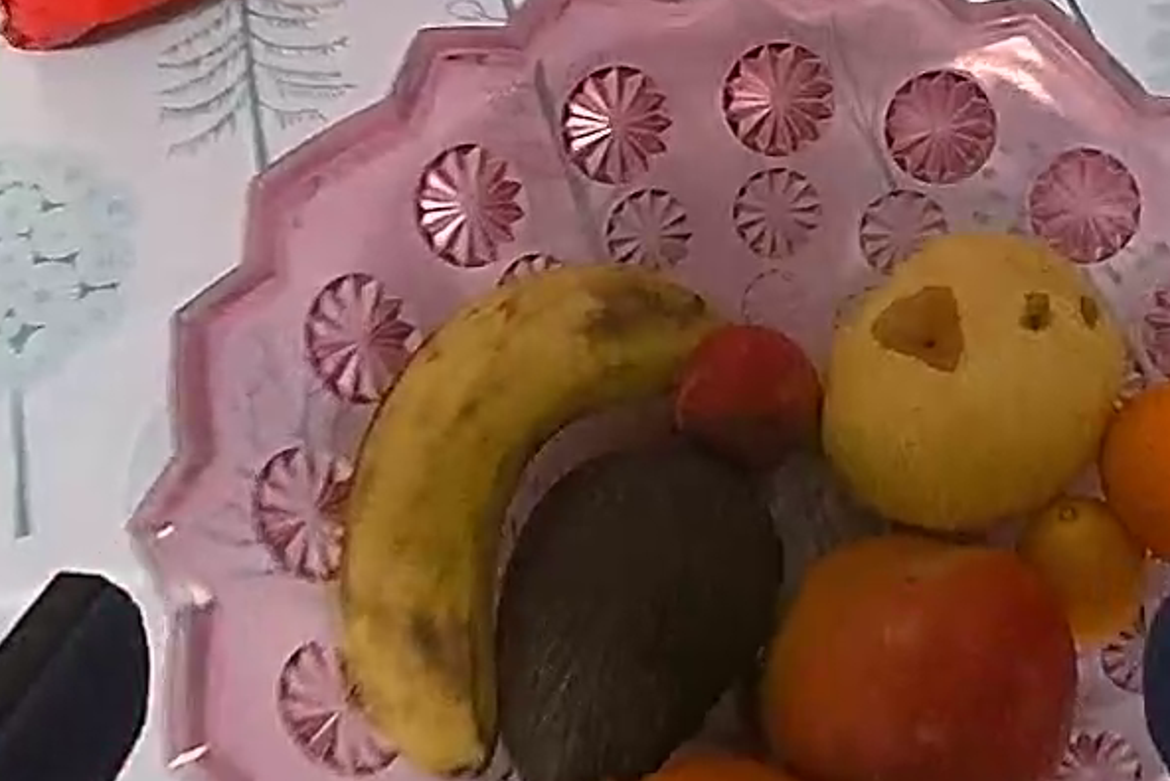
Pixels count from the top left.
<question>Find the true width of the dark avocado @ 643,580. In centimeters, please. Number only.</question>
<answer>7.3</answer>
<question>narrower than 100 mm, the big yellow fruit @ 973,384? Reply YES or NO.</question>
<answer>YES</answer>
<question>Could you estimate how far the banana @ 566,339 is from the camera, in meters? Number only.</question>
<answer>0.266</answer>
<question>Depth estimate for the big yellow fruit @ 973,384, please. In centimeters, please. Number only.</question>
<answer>25.1</answer>
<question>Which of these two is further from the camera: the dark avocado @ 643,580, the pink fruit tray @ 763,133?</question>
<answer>pink fruit tray</answer>
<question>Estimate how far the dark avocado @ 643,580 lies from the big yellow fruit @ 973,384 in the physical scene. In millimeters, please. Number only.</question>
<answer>81</answer>
